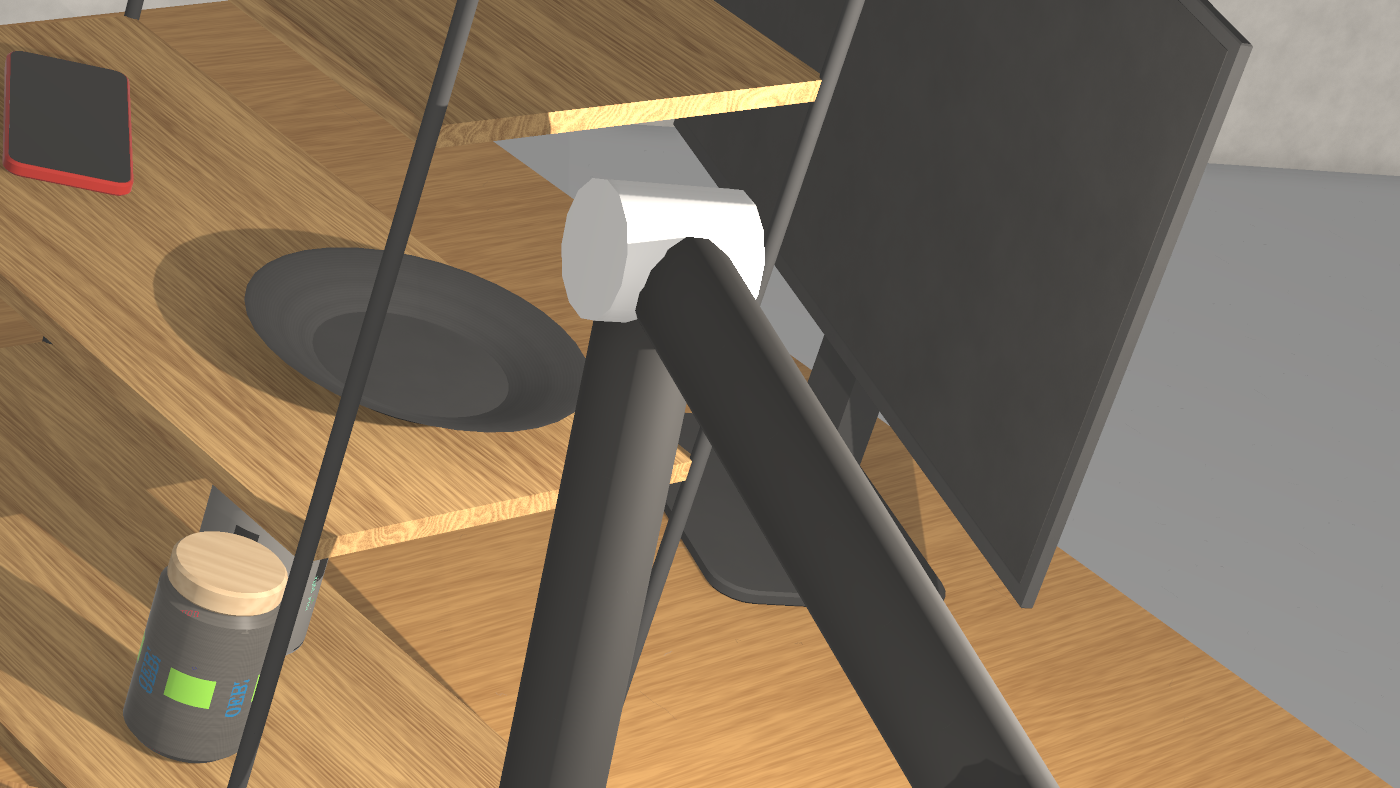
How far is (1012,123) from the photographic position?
2.383 m

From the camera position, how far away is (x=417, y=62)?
6.233 ft

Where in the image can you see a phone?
(67, 123)

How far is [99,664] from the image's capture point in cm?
221.8

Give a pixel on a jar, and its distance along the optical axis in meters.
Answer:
(204, 646), 2.119 meters

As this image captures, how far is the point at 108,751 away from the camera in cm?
214.8

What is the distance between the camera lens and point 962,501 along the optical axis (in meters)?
2.403

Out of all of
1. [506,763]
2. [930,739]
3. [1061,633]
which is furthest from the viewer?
[1061,633]

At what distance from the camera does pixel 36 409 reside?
2441mm

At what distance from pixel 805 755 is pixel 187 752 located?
40.8 centimetres

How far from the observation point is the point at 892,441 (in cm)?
277.2

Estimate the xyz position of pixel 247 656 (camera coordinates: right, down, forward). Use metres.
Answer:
(-0.240, 0.139, 2.130)

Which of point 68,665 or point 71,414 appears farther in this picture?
point 71,414

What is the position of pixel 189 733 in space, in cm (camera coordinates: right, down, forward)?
(-27.3, 18.2, 214.4)

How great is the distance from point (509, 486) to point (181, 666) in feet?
0.711

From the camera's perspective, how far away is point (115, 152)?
2.231 meters

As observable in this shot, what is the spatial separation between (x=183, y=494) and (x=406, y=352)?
1.052ft

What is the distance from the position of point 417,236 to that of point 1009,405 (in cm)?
61.7

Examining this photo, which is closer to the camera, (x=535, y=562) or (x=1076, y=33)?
(x=1076, y=33)
